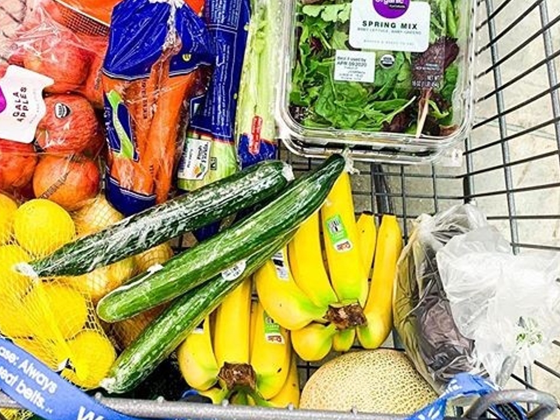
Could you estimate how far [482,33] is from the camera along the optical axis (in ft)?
3.62

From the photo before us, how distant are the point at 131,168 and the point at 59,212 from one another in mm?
100

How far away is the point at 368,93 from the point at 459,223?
0.62 feet

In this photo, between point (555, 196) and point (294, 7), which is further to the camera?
point (555, 196)

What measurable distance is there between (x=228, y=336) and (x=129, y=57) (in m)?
0.34

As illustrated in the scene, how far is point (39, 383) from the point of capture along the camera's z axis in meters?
0.61

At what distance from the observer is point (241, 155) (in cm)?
92

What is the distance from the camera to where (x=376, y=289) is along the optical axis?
3.04 feet

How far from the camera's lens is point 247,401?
89cm

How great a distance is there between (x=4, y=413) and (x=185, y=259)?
274 mm

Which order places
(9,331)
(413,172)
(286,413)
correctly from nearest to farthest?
(286,413) → (9,331) → (413,172)

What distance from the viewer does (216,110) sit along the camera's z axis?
0.93m

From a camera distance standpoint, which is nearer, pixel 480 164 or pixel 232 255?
pixel 232 255

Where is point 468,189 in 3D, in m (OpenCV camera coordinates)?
(0.26, -0.03, 1.06)

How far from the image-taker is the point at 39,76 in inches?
34.2

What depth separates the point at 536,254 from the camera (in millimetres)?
835

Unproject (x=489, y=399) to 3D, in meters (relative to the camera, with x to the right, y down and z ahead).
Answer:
(0.17, 0.16, 0.63)

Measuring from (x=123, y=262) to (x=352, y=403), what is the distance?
12.1 inches

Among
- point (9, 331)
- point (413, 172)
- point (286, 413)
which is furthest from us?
point (413, 172)

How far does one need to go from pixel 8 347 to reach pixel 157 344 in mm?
226

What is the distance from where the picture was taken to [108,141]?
2.95 feet

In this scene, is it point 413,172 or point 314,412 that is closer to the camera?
point 314,412

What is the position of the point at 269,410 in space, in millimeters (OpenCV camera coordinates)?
(-9, 169, 628)
